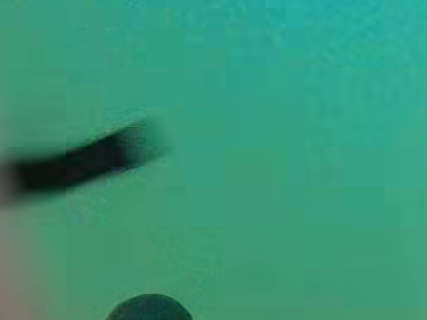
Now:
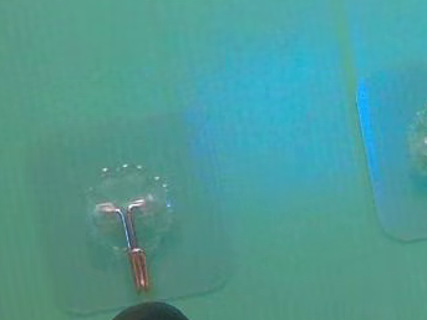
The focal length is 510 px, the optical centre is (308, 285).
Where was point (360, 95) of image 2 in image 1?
out of view
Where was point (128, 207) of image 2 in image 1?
out of view
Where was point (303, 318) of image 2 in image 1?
out of view
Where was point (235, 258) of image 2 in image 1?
out of view
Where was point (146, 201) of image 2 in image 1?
out of view
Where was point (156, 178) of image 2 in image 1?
out of view
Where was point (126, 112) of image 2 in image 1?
out of view
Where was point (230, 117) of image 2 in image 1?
out of view
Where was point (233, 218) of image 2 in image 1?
out of view
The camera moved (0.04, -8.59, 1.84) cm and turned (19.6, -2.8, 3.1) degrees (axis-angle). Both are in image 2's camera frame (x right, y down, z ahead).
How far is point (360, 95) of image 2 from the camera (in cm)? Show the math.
In image 1: out of view, so can't triangulate
Estimated depth ≈ 16.7 cm
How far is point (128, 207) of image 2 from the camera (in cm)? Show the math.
In image 1: out of view, so can't triangulate
Estimated depth ≈ 16.1 cm
